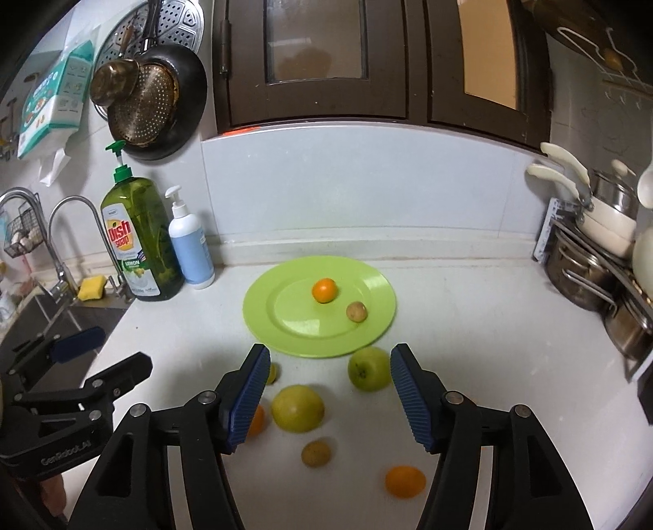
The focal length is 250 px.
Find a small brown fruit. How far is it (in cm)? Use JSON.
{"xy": [357, 311], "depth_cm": 31.9}
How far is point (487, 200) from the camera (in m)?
0.410
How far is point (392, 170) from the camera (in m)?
0.386
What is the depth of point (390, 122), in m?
0.384
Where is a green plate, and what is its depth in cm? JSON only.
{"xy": [286, 338], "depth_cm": 30.3}
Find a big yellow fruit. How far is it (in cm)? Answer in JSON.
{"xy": [298, 408], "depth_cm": 19.7}
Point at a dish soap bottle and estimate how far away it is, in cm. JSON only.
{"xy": [138, 245], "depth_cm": 31.2}
